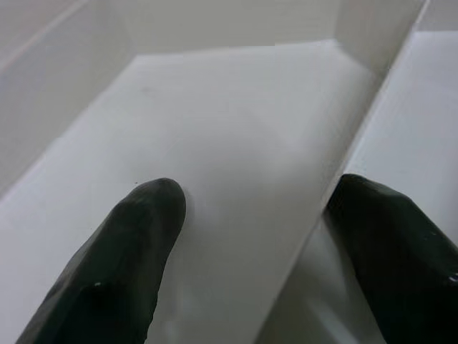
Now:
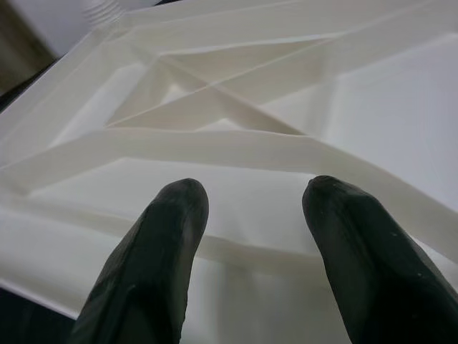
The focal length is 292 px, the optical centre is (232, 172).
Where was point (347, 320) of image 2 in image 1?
on the gripper
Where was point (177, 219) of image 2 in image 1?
on the gripper
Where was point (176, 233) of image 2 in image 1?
on the gripper
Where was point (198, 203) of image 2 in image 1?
on the gripper
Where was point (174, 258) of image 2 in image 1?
on the gripper
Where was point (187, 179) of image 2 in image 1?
on the gripper
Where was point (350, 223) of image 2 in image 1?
on the gripper
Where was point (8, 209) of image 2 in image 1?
out of view
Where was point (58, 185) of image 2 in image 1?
out of view
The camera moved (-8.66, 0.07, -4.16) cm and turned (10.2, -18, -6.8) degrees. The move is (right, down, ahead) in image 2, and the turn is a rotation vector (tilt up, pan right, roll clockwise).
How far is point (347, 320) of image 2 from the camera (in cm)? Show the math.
Match in image 1: it moves with the camera, so can't triangulate
Depth ≈ 6.9 cm
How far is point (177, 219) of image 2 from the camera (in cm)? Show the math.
Match in image 1: it moves with the camera, so can't triangulate
Depth ≈ 7.1 cm
